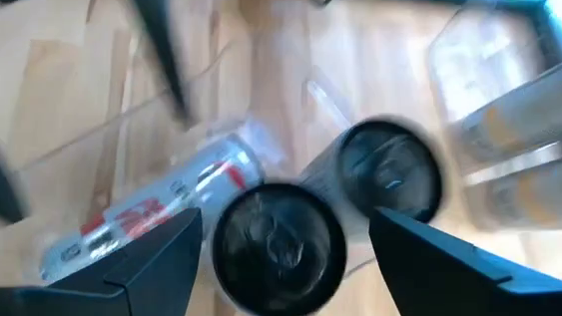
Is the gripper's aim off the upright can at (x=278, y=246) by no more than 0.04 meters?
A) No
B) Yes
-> B) Yes
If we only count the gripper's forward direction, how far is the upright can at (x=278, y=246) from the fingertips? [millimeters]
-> 12 millimeters
